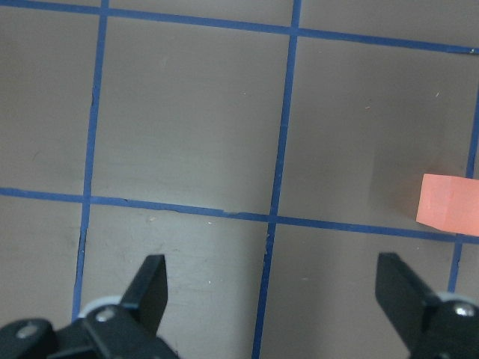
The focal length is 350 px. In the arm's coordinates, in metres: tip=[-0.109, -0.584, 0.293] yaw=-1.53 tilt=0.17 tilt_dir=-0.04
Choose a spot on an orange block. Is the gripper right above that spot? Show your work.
Orange block: pixel (447, 209)
Going straight down, the gripper lands at: (256, 201)
Error right in the image ≈ 0.212 m
Error up in the image ≈ -0.005 m
Image right, in the arm's axes = (cos(yaw), sin(yaw)) = (cos(-1.53), sin(-1.53)) = (0.041, -0.999)
Image up, in the arm's axes = (-sin(yaw), cos(yaw)) = (0.999, 0.041)
Move = error right * image right + error up * image up = 0.212 * (0.041, -0.999) + (-0.005) * (0.999, 0.041) = (0.004, -0.212) m
New position = tip + move = (-0.109, -0.584) + (0.004, -0.212) = (-0.105, -0.796) m
Distance to move = sqrt(0.004^2 + (-0.212)^2) = 0.212 m
Lined up (within 0.02 m)? 0.212 >= 0.02, so no
